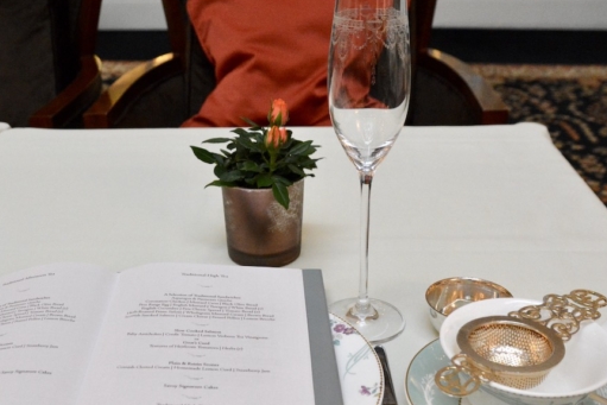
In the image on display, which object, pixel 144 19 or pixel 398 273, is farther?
pixel 144 19

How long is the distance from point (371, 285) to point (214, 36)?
2.98ft

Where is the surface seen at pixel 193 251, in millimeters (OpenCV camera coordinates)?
(-111, 49, 679)

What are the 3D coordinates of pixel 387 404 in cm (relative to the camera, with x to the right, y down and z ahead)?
(6, 14, 46)

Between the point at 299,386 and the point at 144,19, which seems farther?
the point at 144,19

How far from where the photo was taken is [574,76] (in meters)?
3.06

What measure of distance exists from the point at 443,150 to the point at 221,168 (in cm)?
39

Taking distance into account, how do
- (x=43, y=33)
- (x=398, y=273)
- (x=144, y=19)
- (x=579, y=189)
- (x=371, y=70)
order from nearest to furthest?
(x=371, y=70) → (x=398, y=273) → (x=579, y=189) → (x=43, y=33) → (x=144, y=19)

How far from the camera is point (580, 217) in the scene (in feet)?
2.39

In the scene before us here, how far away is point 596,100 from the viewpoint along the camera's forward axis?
278cm

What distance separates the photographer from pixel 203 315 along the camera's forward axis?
0.51m

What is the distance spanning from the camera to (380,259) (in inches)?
26.3

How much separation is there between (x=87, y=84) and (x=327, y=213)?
822 mm

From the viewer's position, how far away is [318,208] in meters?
0.77

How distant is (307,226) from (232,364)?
29 cm

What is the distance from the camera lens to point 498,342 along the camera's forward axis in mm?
448

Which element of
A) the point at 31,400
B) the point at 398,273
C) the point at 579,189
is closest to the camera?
the point at 31,400

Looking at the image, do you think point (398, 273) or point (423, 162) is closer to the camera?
point (398, 273)

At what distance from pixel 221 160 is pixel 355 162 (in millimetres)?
142

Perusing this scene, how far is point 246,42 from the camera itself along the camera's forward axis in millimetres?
1359

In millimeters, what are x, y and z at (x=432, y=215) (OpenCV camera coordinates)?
(140, 15, 750)

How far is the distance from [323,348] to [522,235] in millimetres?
299

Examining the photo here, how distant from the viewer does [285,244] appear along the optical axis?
2.13 feet
